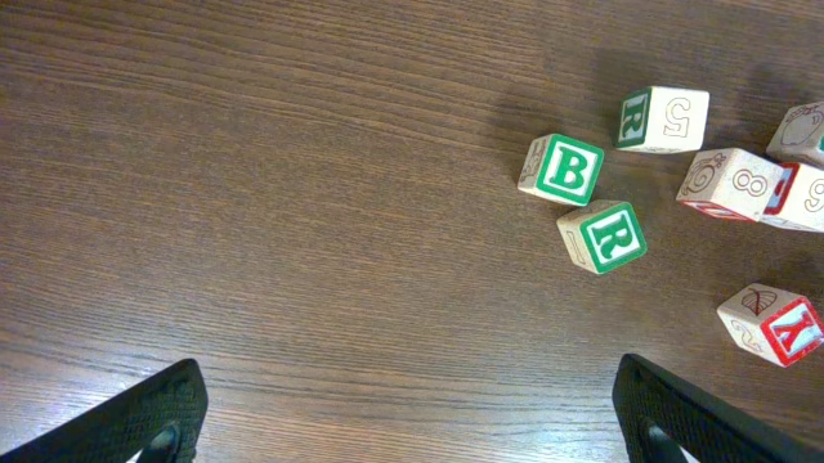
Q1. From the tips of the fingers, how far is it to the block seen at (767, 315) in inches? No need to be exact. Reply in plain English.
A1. Around 9 in to the block seen at (767, 315).

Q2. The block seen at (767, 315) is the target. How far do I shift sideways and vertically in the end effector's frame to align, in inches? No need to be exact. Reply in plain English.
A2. Go 8 in right and 3 in down.

